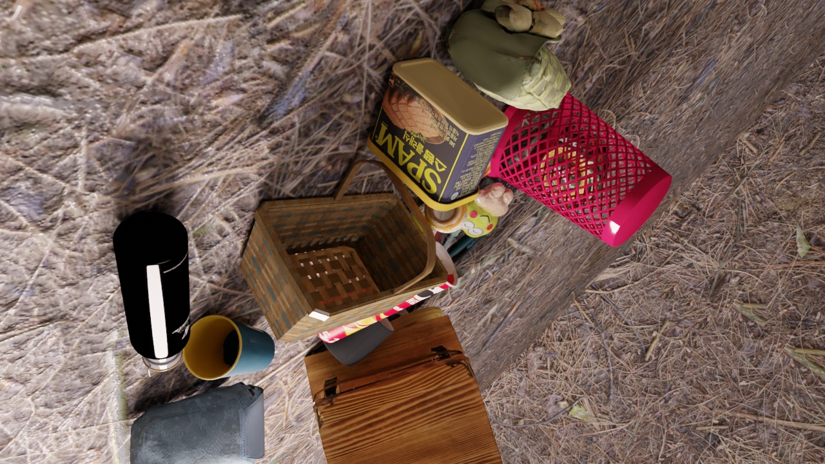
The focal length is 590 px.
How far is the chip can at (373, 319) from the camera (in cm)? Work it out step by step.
Opposite edges: (326, 343), (446, 250)
Physical size across the view ≈ 22.3 cm
Size in the image = √((446 - 326)² + (343 - 250)²) = 152 px
Distance from the camera = focal length × physical size / size in the image = 590 × 22.3 / 152 = 86.6 cm
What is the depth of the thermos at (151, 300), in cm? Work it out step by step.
Opposite edges: (149, 211), (156, 371)
Physical size across the view ≈ 16.3 cm
Size in the image = √((156 - 149)² + (371 - 211)²) = 160 px
Distance from the camera = focal length × physical size / size in the image = 590 × 16.3 / 160 = 60.1 cm
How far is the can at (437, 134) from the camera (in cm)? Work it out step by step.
Opposite edges: (384, 94), (484, 173)
Physical size across the view ≈ 13.8 cm
Size in the image = √((484 - 384)² + (173 - 94)²) = 127 px
Distance from the camera = focal length × physical size / size in the image = 590 × 13.8 / 127 = 64.1 cm
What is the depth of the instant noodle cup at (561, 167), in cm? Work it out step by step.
Opposite edges: (517, 158), (617, 159)
Physical size across the view ≈ 18.2 cm
Size in the image = √((617 - 517)² + (159 - 158)²) = 100 px
Distance from the camera = focal length × physical size / size in the image = 590 × 18.2 / 100 = 107.4 cm
